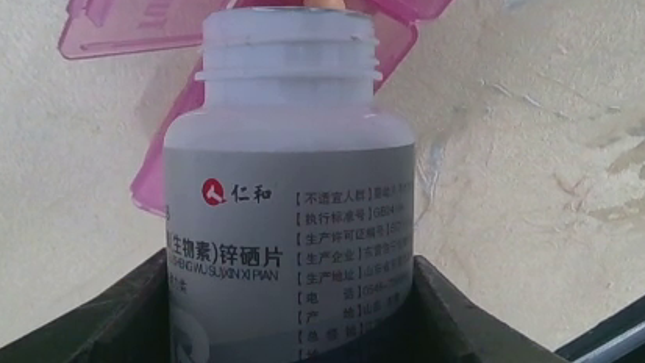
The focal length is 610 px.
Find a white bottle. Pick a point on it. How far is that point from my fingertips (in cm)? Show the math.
Where the fingertips would meet: at (294, 259), depth ≈ 14.8 cm
White bottle: at (288, 216), depth ≈ 10.2 cm
Forward = object depth - fingertip depth = 10.2 - 14.8 = -4.6 cm
Right of the fingertips ≈ 0.1 cm
Down from the fingertips ≈ -1.5 cm
Distance = sqrt(forward^2 + right^2 + down^2) = sqrt((-4.6)^2 + 0.1^2 + (-1.5)^2) = 4.8 cm
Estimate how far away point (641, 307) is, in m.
0.251
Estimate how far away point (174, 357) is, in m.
0.119
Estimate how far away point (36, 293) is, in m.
0.229
